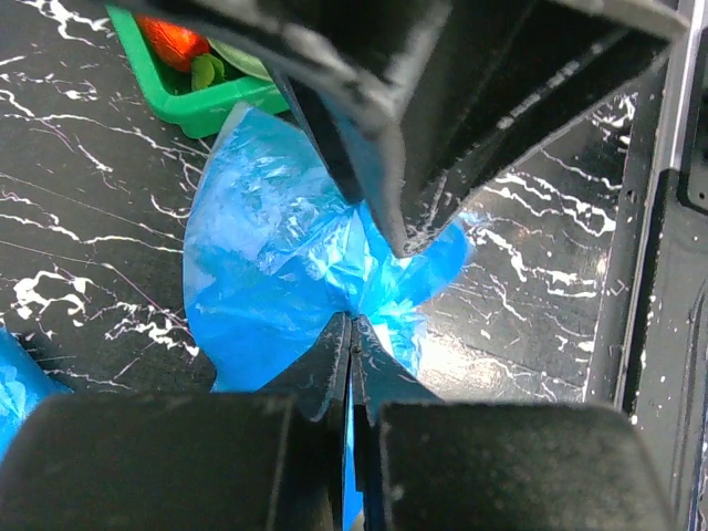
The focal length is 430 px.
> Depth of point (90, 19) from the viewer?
~303 millimetres
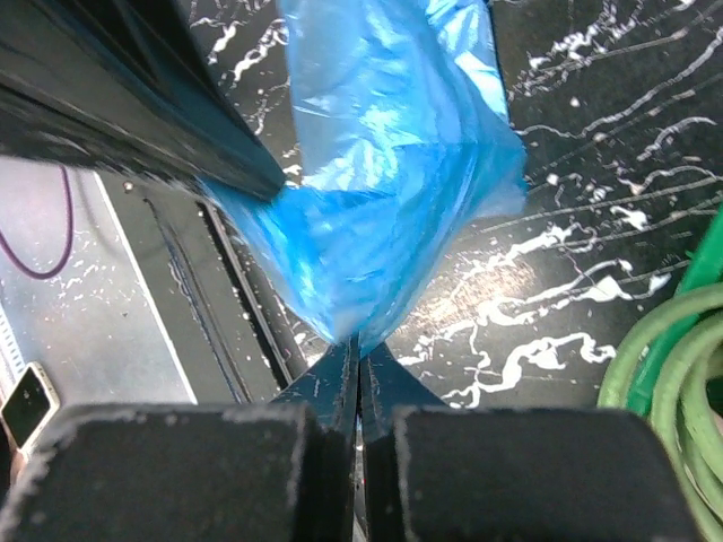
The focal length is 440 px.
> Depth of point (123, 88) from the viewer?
~81 millimetres
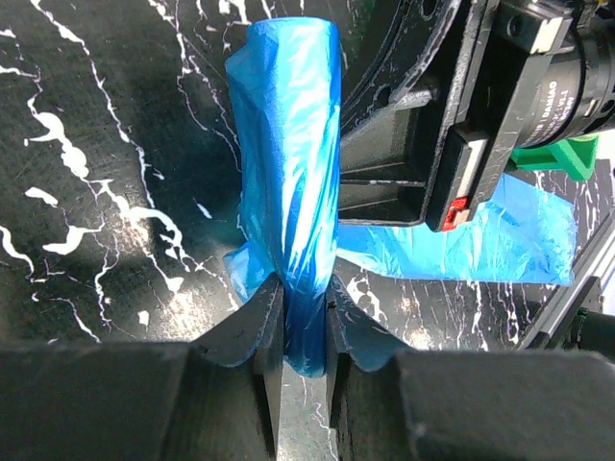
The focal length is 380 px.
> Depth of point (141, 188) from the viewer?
~175 millimetres
